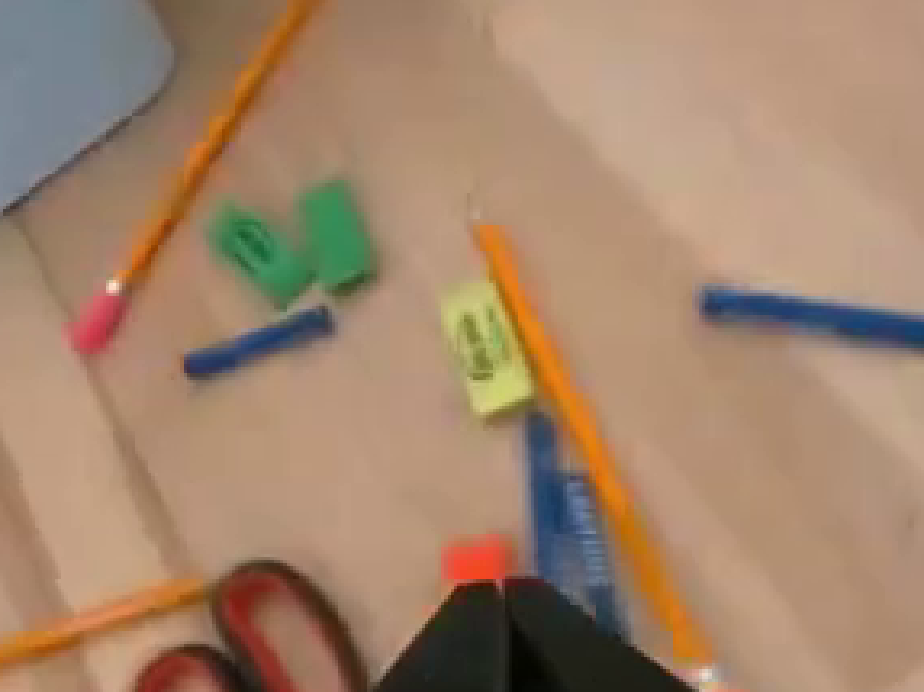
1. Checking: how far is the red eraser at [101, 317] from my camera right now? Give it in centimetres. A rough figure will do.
It's roughly 39 centimeters from the lens.
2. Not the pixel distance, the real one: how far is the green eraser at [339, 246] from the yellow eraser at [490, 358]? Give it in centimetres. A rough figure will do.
Roughly 7 centimeters.
